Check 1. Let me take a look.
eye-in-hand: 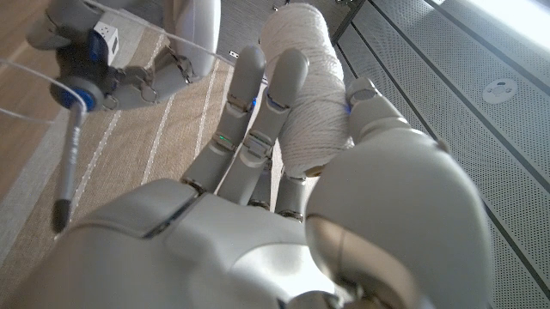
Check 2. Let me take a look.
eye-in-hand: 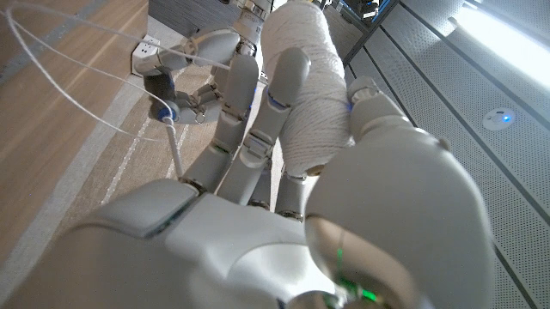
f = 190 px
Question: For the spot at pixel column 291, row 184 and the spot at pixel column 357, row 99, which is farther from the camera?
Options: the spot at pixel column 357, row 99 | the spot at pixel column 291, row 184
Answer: the spot at pixel column 291, row 184

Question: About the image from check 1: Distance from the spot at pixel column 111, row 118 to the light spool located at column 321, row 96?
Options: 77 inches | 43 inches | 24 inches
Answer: 24 inches

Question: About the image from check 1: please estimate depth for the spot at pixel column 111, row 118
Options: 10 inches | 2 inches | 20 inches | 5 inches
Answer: 20 inches

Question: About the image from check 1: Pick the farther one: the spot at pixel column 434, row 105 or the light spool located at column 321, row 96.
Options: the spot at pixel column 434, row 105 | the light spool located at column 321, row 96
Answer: the spot at pixel column 434, row 105

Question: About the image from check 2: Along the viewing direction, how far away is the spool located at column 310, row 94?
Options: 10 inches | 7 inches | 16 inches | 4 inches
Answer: 4 inches

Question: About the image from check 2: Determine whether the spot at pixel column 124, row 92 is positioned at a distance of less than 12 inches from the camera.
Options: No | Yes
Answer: No

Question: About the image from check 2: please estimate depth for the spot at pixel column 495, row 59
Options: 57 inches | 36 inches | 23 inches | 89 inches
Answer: 36 inches

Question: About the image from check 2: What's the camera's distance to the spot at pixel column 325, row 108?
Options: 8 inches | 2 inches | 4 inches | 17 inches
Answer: 4 inches

